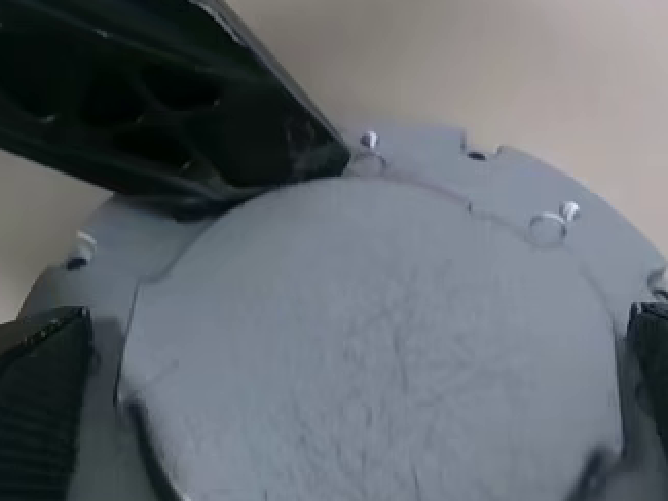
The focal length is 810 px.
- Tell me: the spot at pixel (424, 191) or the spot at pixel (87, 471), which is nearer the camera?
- The spot at pixel (87, 471).
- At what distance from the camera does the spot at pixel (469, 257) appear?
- Roughly 10.3 cm.
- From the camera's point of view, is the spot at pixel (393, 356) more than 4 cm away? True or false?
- True.
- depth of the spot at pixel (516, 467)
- Roughly 8.8 cm.
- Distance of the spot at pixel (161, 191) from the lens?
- Roughly 10.8 cm.
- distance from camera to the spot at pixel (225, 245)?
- Roughly 10.2 cm.
